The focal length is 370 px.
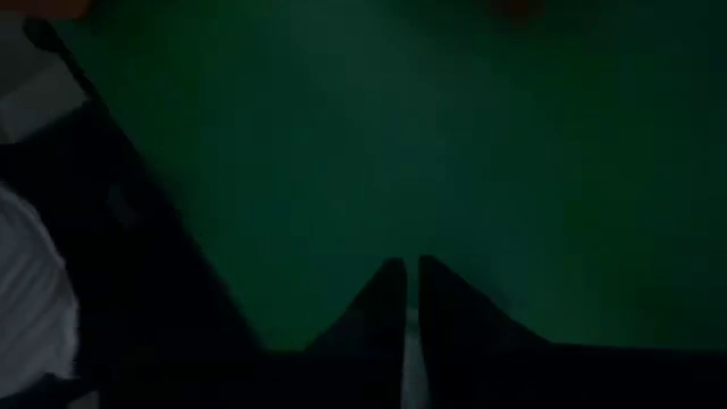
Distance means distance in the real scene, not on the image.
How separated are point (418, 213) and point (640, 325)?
0.198 metres

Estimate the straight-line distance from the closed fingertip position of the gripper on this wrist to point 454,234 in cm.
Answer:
22.5

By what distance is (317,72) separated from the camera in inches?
13.20

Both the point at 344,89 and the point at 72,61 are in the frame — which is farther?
the point at 72,61

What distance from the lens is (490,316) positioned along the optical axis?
68mm

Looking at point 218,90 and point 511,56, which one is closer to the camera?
point 511,56

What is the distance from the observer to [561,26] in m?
0.276

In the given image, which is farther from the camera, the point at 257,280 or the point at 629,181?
the point at 257,280

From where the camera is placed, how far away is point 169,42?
377mm

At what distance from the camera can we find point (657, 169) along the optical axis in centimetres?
27.3

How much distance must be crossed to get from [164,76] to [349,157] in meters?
0.221

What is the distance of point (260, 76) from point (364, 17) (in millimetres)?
112

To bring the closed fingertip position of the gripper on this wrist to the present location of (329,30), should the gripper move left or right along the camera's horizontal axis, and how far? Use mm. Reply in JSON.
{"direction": "left", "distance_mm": 41}

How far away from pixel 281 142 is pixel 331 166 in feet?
0.184

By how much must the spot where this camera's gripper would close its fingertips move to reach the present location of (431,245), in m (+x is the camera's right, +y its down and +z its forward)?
(0.049, 0.017, 0.222)

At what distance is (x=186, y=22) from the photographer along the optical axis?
1.204ft

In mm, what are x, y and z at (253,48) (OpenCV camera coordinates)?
(-106, -150, 350)

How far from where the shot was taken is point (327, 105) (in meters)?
0.338

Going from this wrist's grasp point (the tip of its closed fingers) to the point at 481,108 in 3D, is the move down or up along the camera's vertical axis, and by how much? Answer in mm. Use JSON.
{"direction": "up", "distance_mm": 99}

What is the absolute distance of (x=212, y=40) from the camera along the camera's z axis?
14.23 inches

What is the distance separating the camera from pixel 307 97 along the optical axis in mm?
342

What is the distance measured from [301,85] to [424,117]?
0.118 metres

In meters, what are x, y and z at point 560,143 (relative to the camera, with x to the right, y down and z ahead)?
(0.154, -0.049, 0.290)

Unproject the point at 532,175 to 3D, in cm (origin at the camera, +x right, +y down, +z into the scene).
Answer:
(13.6, -2.5, 29.9)
